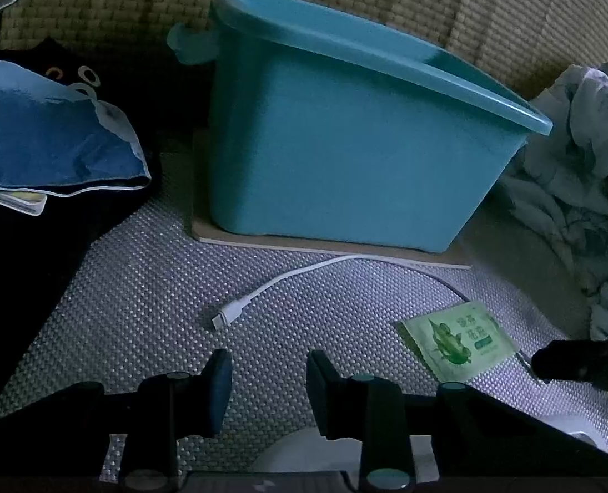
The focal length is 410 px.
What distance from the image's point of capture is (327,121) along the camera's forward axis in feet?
0.79

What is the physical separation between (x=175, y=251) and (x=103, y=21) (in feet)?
0.89

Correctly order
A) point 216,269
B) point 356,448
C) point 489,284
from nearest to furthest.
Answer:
point 356,448 < point 216,269 < point 489,284

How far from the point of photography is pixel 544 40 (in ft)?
1.56

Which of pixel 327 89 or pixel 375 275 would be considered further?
pixel 375 275

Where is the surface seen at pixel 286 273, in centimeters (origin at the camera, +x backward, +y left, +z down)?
(-27.3, 1.2, 1.8)

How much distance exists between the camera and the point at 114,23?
0.35 m

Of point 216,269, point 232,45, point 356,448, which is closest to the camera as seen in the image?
point 356,448

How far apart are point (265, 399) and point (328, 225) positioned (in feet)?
0.48

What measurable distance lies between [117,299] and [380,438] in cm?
18.7

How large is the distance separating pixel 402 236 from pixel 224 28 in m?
0.21

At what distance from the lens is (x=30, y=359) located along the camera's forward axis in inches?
6.54

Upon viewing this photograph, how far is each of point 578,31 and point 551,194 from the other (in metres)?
0.32

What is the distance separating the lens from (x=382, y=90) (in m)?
0.23

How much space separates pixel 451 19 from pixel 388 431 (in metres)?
0.50

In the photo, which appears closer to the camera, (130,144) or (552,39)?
(130,144)

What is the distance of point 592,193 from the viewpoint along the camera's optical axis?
0.37 metres

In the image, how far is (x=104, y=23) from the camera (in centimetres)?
34.3

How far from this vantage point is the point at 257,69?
213 mm

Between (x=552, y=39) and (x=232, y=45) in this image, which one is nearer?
(x=232, y=45)

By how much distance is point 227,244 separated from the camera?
286 millimetres

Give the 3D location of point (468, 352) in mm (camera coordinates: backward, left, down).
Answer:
(-275, -119, 74)

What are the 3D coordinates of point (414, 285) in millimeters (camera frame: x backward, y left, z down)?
(-317, -87, 30)
